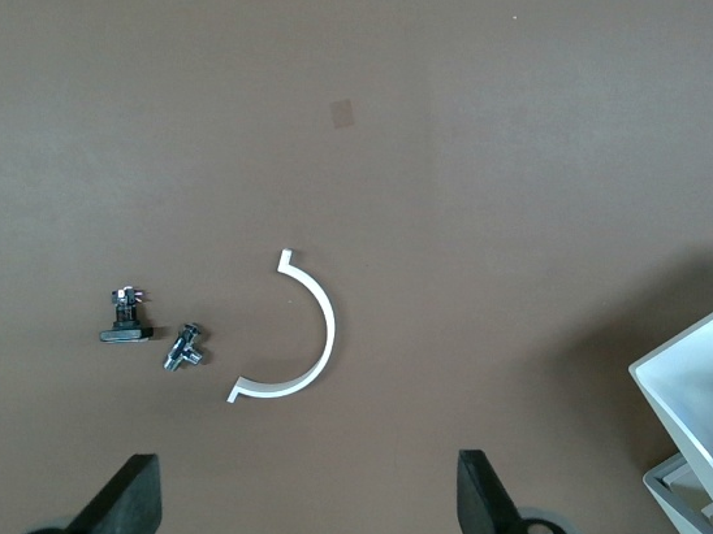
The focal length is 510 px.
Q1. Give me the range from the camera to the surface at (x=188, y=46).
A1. Approximately 562 mm

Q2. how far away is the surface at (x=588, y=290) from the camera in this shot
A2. Approximately 589 mm

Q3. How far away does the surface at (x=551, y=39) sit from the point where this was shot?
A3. Approximately 557 mm

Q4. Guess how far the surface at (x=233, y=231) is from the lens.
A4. Approximately 586 mm

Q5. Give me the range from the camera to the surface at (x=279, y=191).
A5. Approximately 580 mm

